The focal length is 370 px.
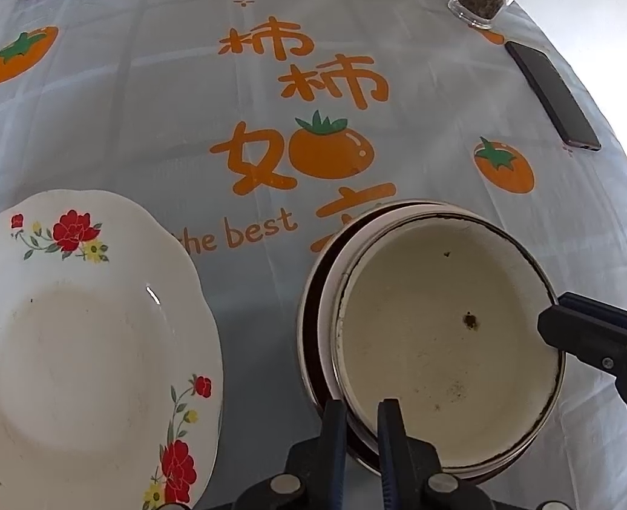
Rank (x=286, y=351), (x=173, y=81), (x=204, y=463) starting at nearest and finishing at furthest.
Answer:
(x=204, y=463), (x=286, y=351), (x=173, y=81)

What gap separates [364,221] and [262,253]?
0.07 meters

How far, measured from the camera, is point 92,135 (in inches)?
8.63

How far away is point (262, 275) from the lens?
7.93 inches

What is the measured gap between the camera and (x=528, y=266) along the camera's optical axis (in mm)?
153

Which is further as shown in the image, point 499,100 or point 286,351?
point 499,100

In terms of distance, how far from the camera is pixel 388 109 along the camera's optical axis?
0.27 meters

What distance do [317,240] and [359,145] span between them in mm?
81

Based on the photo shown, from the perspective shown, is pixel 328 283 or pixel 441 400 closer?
pixel 328 283

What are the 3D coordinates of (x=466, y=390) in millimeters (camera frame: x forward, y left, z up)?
(160, -74, -64)

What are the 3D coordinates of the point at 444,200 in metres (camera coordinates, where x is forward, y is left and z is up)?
(0.246, -0.090, 0.040)

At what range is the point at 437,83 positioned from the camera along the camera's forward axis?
0.979ft

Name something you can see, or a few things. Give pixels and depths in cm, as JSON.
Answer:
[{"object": "floral plate", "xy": [69, 370], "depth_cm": 15.0}]

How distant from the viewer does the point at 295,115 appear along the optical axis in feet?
0.82

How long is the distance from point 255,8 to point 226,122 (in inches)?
6.38

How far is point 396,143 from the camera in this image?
257 millimetres

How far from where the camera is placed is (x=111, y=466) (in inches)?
5.47

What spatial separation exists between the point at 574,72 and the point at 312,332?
21.99 inches
